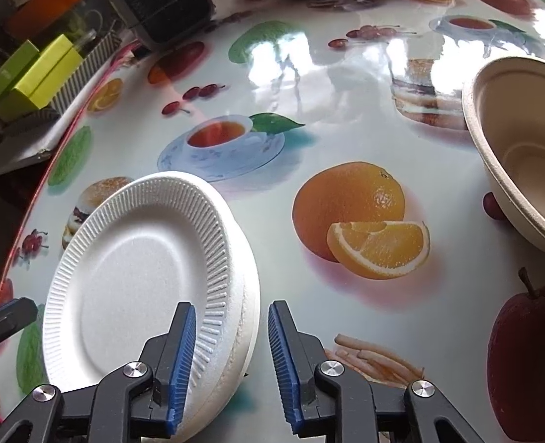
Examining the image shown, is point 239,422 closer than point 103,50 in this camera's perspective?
Yes

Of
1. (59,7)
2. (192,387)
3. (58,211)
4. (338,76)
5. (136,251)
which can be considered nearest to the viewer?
(192,387)

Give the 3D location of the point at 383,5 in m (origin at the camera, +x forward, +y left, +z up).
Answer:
(0.263, -0.133, 0.237)

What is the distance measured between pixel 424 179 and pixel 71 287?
9.82 inches

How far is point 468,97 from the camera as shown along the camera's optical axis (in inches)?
4.55

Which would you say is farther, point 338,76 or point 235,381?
point 338,76

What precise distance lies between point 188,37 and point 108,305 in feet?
1.196

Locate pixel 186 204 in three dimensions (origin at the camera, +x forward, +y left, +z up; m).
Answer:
(0.171, 0.049, 0.010)

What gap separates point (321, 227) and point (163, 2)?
34.8 cm

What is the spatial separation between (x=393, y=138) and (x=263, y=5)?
0.978 feet

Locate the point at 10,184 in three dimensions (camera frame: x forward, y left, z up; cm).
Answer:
(74.5, 86.8, 13.6)

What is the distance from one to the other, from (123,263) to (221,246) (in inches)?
3.37

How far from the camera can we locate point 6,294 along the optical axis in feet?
0.799

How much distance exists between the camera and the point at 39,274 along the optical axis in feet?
0.769

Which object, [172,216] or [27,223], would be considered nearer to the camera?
[172,216]

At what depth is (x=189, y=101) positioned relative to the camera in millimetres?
270

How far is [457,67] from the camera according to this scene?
19.1cm

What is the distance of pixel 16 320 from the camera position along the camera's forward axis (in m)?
0.137

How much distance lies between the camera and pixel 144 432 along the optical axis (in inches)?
2.29

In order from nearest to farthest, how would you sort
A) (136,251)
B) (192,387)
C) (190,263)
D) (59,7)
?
(192,387) < (190,263) < (136,251) < (59,7)

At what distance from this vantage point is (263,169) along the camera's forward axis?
200 mm

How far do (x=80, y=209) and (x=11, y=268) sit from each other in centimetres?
13.8

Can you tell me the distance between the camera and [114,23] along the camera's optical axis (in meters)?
0.532
